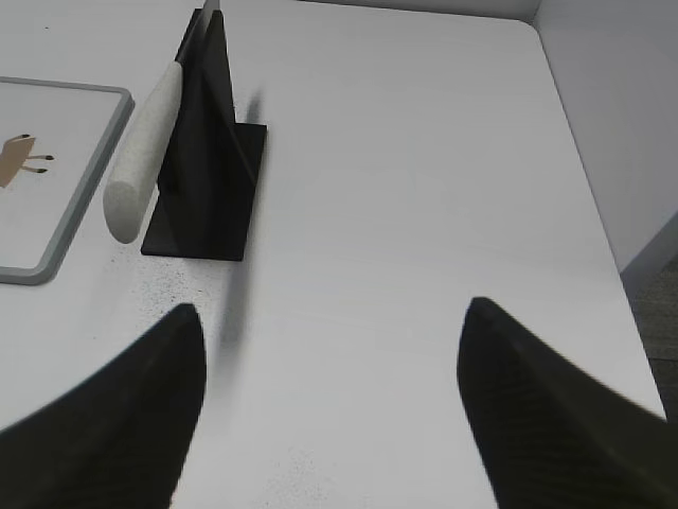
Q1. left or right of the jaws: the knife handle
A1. left

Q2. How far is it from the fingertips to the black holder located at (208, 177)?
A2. 30.5 centimetres

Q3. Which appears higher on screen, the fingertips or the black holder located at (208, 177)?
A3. the black holder located at (208, 177)

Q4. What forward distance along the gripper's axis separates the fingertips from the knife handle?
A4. 14.5 centimetres

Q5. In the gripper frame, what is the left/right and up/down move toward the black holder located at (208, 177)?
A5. left by 9.3 centimetres and down by 5.2 centimetres

